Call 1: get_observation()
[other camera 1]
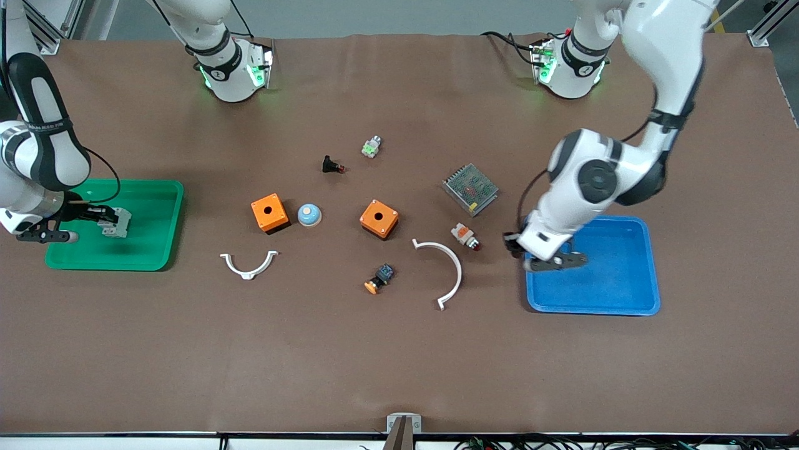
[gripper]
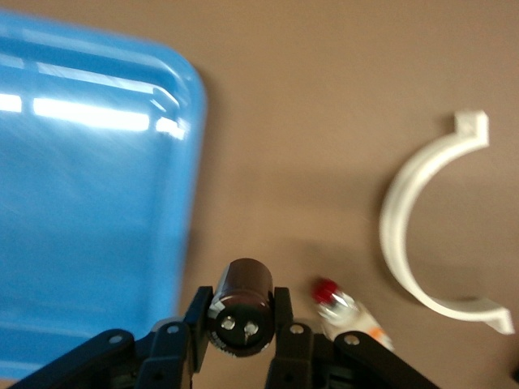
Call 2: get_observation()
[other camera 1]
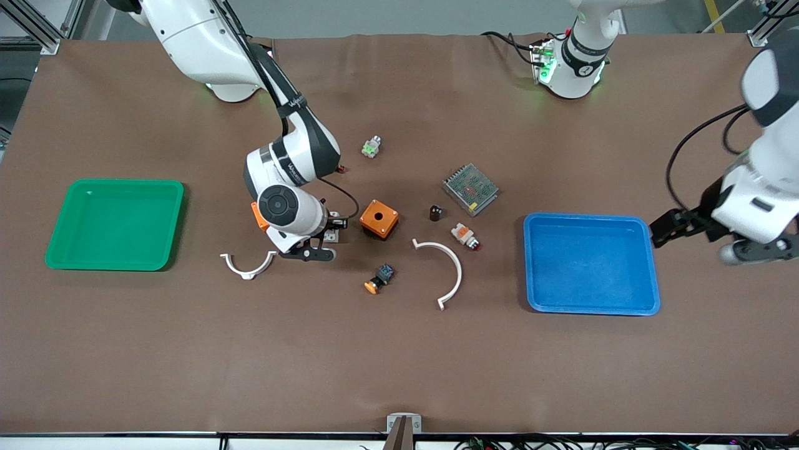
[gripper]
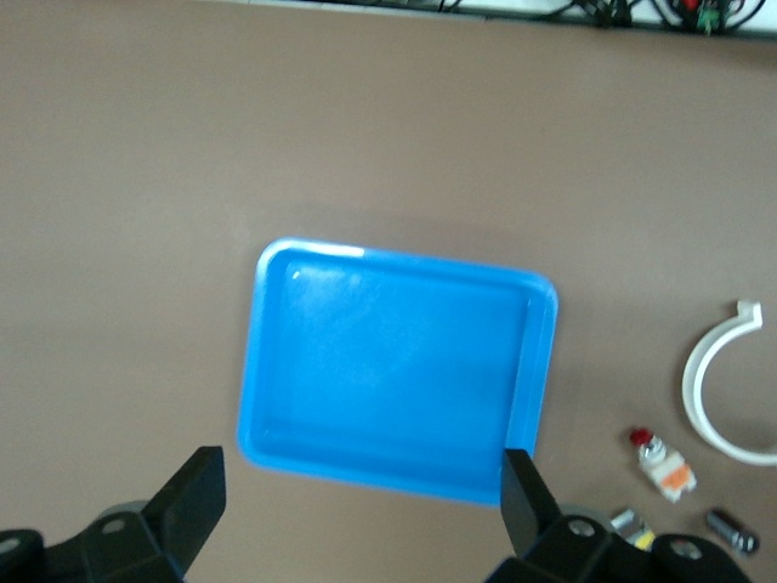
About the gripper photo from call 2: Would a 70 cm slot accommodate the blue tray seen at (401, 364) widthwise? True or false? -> True.
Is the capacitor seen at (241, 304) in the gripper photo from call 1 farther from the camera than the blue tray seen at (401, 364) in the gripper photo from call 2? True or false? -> False.
